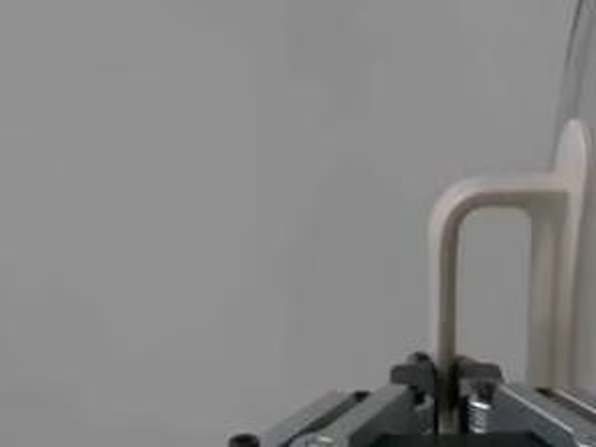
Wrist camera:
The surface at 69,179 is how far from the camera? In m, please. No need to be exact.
0.60
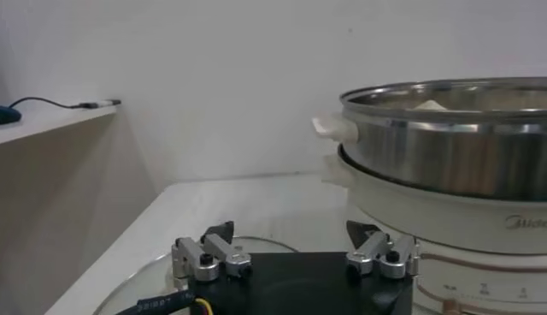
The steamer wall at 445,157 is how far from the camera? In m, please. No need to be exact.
0.24
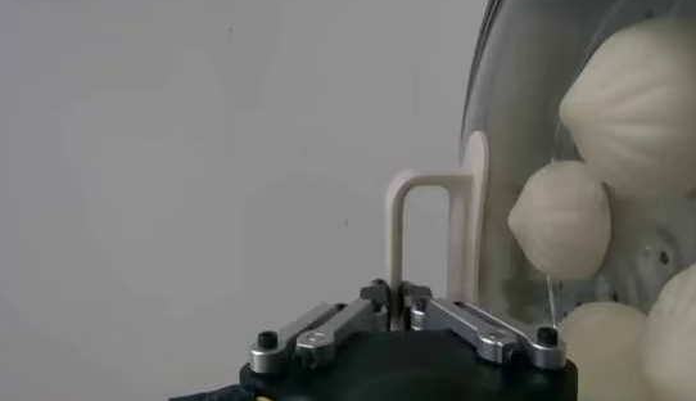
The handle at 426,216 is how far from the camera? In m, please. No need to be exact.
0.53
